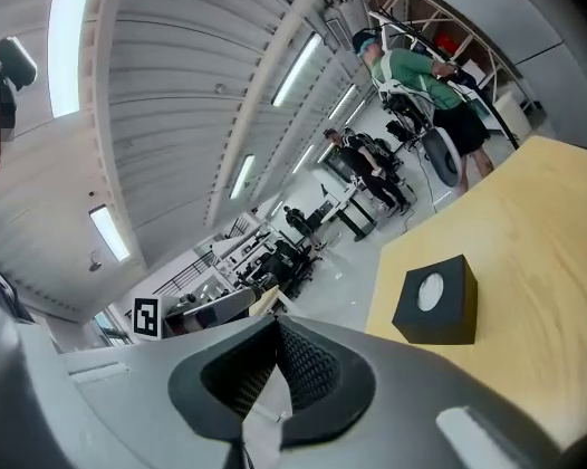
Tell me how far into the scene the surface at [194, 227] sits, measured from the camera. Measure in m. about 3.75m
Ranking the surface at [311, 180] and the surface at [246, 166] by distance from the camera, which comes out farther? the surface at [311, 180]
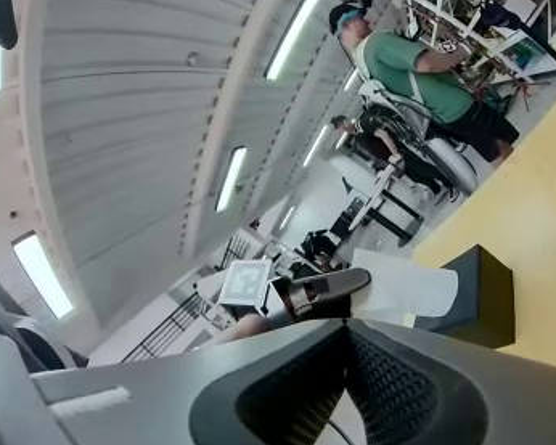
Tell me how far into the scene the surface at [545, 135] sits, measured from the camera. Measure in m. about 0.26m
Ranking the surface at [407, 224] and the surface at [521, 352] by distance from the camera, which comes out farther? the surface at [407, 224]
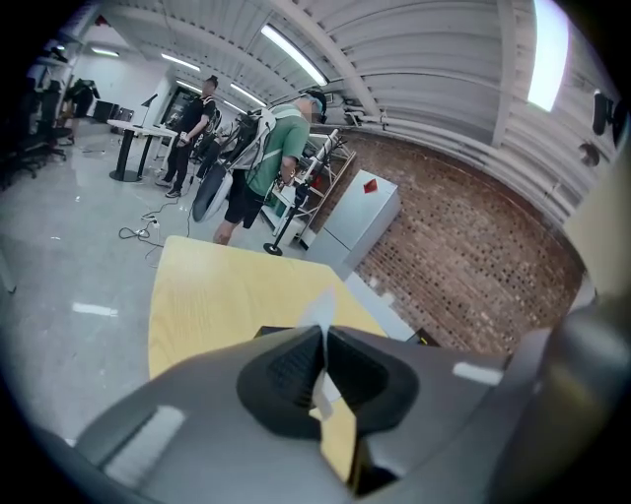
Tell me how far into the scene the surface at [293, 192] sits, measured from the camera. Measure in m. about 2.36m
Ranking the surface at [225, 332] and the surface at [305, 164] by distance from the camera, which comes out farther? the surface at [305, 164]
